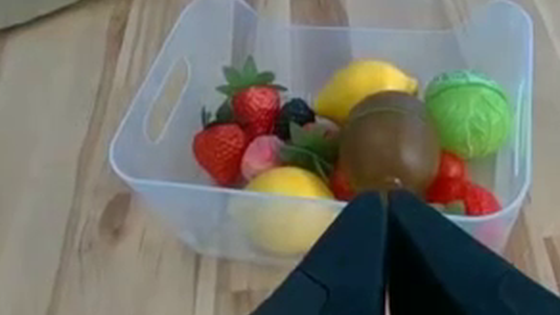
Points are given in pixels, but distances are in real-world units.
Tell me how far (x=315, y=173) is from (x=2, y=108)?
0.828 ft

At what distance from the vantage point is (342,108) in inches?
14.36

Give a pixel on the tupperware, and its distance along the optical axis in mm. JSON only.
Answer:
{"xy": [507, 50], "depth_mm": 362}

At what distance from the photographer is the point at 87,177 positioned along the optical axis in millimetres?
409

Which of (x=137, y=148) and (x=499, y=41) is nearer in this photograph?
(x=137, y=148)

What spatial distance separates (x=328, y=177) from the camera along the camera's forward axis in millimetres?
348

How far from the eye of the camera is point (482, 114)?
12.62 inches

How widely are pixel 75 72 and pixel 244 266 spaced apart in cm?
22.0

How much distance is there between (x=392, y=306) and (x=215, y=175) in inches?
11.23

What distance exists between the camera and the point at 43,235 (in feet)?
1.27

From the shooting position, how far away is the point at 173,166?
0.39 m

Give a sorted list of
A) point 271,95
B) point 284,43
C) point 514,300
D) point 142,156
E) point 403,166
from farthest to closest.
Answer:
point 284,43 > point 271,95 > point 142,156 > point 403,166 > point 514,300

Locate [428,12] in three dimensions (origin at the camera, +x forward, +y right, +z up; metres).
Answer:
(0.446, 0.109, 0.106)

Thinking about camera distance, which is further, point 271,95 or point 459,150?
point 271,95

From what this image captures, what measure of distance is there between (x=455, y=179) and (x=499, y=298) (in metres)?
0.27

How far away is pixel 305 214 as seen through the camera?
0.931 ft

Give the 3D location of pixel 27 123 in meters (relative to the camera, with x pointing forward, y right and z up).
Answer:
(0.450, -0.175, 0.024)

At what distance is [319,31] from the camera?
16.38 inches
